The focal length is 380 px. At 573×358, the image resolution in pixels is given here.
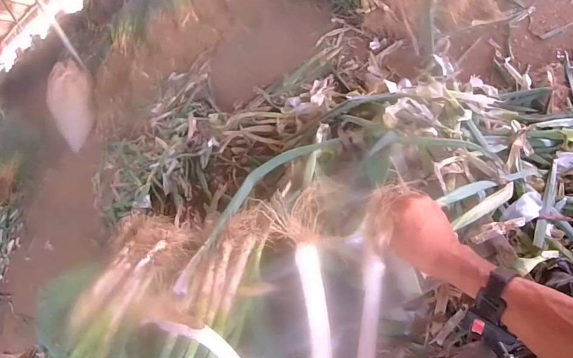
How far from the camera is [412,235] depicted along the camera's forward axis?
392 millimetres

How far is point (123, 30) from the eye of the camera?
2.372 m

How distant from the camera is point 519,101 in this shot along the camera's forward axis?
0.991 m

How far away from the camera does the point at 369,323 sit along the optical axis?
1.336ft

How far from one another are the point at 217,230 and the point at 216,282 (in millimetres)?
111

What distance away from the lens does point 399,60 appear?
1.388 meters

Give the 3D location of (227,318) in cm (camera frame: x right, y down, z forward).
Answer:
(-12.7, 27.7, 71.5)

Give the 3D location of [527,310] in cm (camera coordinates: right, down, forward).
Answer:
(21.4, 12.8, 27.9)

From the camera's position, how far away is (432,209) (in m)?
0.406

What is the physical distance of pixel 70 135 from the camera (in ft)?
7.269

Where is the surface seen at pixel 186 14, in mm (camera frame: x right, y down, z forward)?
(-691, -1032, 2218)

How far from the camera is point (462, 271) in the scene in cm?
35.8

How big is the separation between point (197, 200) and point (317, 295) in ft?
3.823

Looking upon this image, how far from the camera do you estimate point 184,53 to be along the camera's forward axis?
222.3 centimetres
